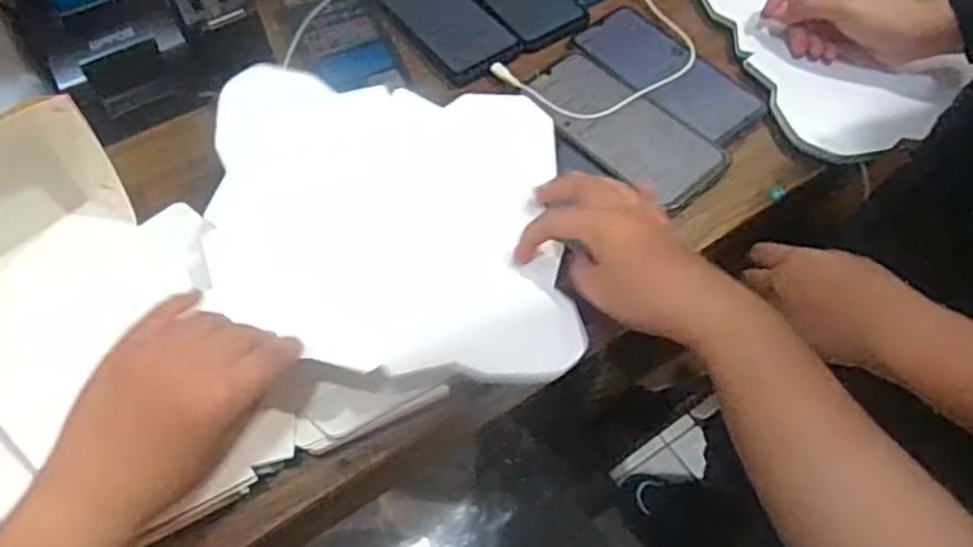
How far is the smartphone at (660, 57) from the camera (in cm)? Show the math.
Edge pixels: (596, 22), (745, 129)
Physical size parallel to the image plane ≈ 15.2 cm
Apparent size = sqrt((745 - 596)^2 + (129 - 22)^2) = 183 px
Focal length ≈ 720 px
Distance = focal length * physical size / apparent size = 720 * 15.2 / 183 = 59.8 cm
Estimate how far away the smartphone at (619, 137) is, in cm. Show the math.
Edge pixels: (541, 76), (707, 187)
Physical size parallel to the image plane ≈ 15.9 cm
Apparent size = sqrt((707 - 541)^2 + (187 - 76)^2) = 200 px
Distance = focal length * physical size / apparent size = 720 * 15.9 / 200 = 57.2 cm
